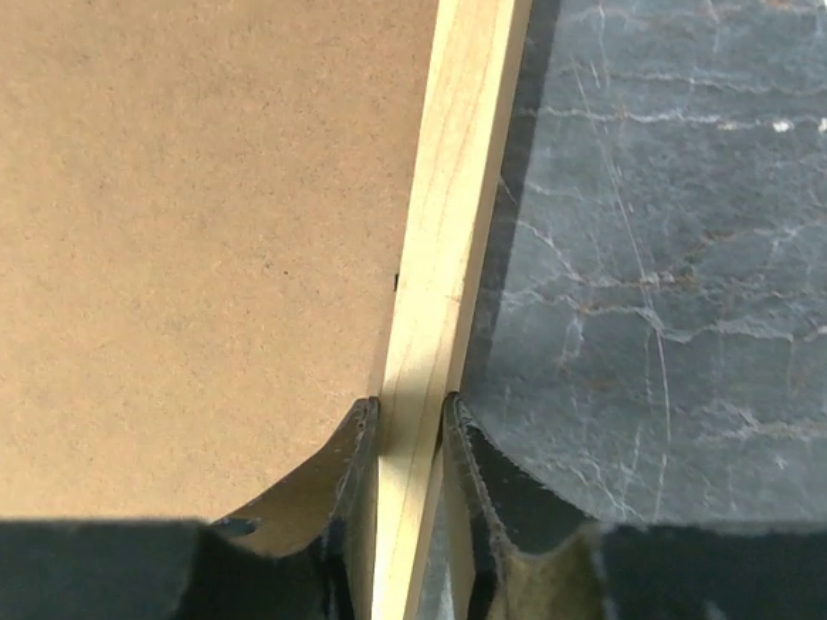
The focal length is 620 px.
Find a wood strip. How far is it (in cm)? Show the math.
Pixel: (437, 365)
Endpoints: (390, 329), (465, 343)
Span in the image = √((465 − 390)² + (343 − 329)²) = 76 px
Real span ≈ 1.8 cm
Distance = focal length × real span ÷ span in the image = 620 × 1.8 ÷ 76 = 14.7 cm
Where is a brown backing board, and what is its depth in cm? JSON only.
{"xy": [115, 169], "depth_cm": 16.3}
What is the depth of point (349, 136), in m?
0.14
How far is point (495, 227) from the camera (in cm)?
14.3
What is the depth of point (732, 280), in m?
0.13
